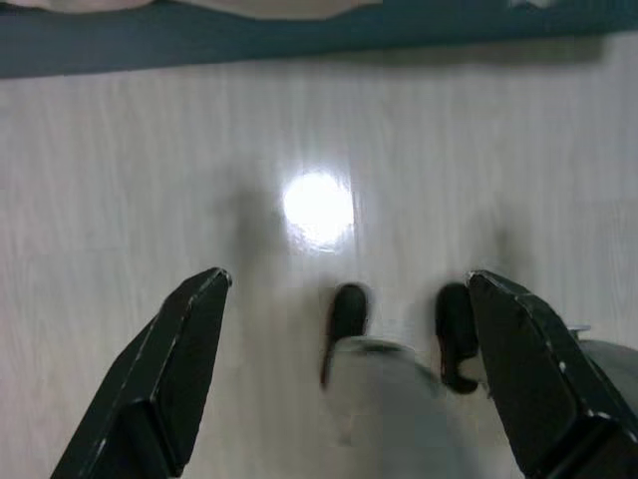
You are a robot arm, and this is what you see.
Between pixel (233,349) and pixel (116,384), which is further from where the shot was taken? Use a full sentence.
Between pixel (116,384) and pixel (233,349), the one lying at greater depth is pixel (233,349).
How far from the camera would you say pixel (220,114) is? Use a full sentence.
Pixel (220,114) has a depth from the camera of 63.9 cm.
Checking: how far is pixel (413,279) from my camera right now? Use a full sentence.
The range from the camera to pixel (413,279) is 68.8 cm.
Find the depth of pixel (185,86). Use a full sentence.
The distance from the camera to pixel (185,86) is 63.7 cm.
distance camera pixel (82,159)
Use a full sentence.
Relative to the camera, pixel (82,159) sits at a depth of 64.4 cm.
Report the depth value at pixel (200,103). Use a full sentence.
Pixel (200,103) lies at roughly 64.1 cm from the camera.
